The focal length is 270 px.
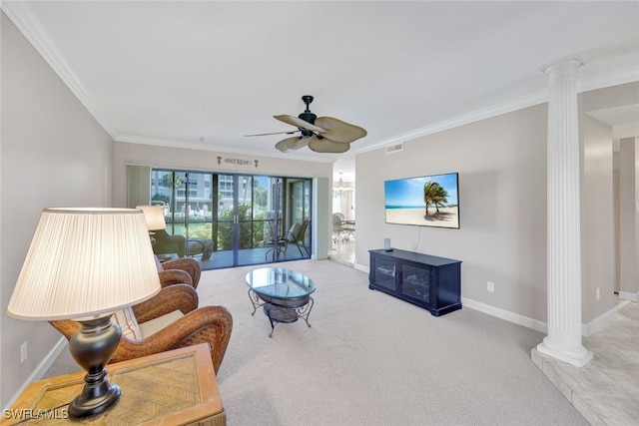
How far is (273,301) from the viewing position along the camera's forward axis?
2785 millimetres

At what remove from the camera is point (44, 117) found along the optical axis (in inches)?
84.2

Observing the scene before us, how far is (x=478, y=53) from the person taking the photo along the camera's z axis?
2.22 meters

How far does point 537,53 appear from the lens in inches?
87.4

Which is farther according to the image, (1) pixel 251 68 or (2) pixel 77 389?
(1) pixel 251 68

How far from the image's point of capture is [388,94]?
2.99m

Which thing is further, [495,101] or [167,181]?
[167,181]

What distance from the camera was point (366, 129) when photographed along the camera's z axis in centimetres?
420

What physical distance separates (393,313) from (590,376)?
1.73m

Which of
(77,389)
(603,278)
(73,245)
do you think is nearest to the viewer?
(73,245)

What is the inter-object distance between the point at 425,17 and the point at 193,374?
2.45 metres

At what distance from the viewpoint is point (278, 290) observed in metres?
2.92

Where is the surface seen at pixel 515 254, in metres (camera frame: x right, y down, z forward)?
(2.24, 0.48, 3.12)

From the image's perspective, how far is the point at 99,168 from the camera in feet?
12.4

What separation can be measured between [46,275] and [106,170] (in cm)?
427

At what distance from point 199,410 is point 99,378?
391 millimetres

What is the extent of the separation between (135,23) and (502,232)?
13.2 feet

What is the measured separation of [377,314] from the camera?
3.34 metres

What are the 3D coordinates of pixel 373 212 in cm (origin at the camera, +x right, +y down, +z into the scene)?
(103, -2, 518)

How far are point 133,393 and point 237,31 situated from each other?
2207 millimetres

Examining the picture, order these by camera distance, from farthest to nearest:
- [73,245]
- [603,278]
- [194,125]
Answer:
[194,125]
[603,278]
[73,245]

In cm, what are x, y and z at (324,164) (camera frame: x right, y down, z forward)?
(13, -119, 666)
